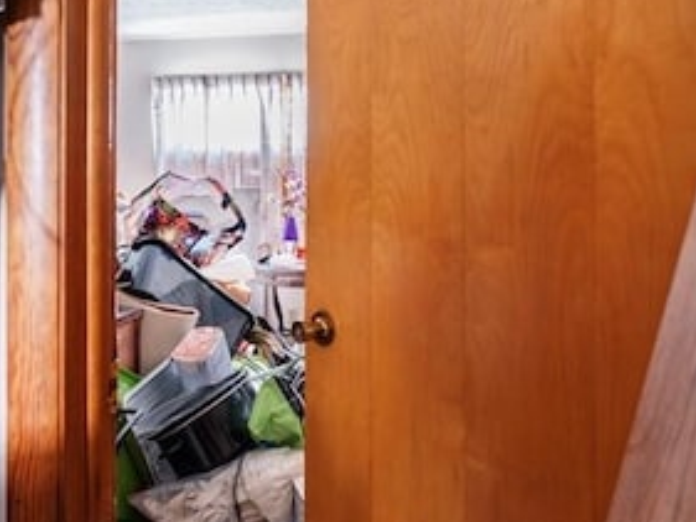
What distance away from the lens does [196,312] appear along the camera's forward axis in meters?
2.42

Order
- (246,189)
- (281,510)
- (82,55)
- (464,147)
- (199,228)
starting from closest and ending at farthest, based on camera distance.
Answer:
1. (82,55)
2. (464,147)
3. (281,510)
4. (199,228)
5. (246,189)

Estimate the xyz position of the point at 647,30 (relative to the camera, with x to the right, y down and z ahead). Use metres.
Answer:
(0.34, -0.27, 0.79)

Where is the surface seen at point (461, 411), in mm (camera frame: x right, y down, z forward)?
(164, 217, 1043)

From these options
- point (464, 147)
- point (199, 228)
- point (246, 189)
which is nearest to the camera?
point (464, 147)

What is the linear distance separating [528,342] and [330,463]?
1.78 feet

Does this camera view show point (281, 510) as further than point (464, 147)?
Yes

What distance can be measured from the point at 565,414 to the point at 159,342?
5.42 feet

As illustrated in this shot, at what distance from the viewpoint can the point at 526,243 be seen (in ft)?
3.05

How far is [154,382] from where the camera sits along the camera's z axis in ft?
6.77

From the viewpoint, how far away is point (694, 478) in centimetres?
63

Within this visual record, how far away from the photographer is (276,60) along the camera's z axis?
5342 millimetres

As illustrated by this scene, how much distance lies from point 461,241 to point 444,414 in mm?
267

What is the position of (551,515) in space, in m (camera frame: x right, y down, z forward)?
(0.26, 0.33, 0.94)

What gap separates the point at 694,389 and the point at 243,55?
5205 millimetres

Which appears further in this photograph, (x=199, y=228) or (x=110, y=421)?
(x=199, y=228)

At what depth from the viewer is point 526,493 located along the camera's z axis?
96 cm

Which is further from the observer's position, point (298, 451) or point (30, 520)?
point (298, 451)

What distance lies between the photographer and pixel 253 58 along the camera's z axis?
539cm

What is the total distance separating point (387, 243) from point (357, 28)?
38 centimetres

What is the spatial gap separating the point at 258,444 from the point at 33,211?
1415 mm

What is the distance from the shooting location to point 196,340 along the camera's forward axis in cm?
222

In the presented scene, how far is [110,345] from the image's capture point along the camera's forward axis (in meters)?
0.96
